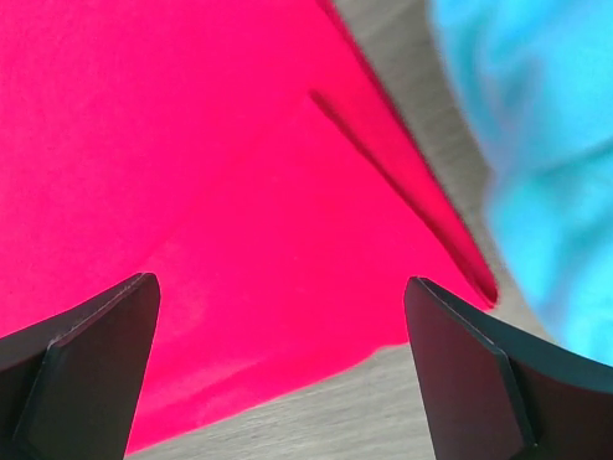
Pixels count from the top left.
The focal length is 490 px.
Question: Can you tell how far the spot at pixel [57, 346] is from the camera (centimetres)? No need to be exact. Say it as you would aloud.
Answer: eight centimetres

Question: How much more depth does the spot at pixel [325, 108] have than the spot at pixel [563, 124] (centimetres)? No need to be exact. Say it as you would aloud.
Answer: thirteen centimetres

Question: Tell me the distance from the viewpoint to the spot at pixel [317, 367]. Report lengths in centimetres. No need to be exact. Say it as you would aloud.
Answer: thirty centimetres

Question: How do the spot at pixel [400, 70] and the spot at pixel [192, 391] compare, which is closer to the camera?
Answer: the spot at pixel [400, 70]

